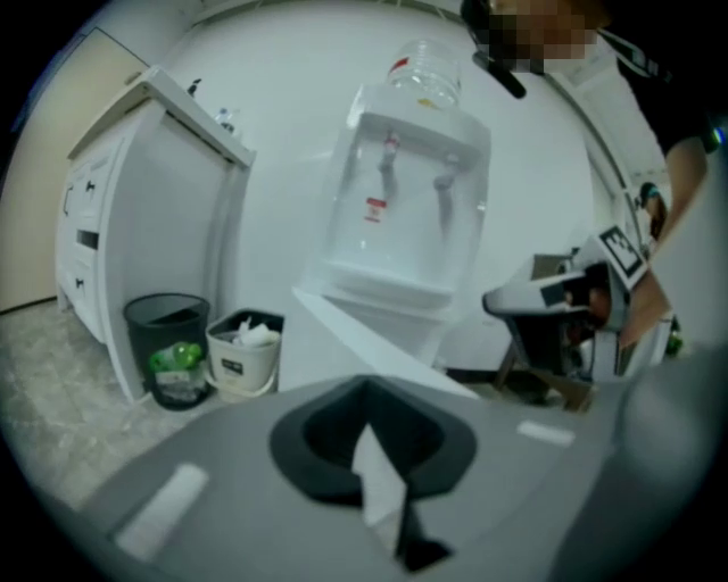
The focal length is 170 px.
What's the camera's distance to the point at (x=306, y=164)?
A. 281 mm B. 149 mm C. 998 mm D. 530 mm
D
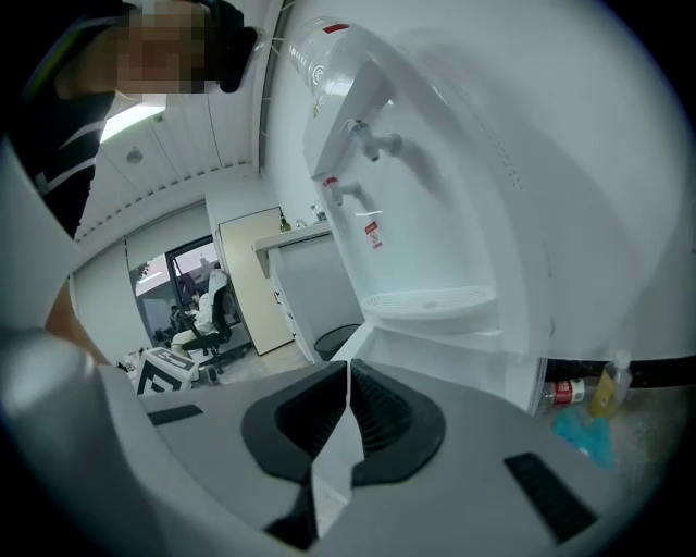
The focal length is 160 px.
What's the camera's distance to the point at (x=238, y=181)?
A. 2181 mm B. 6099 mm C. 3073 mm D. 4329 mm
A
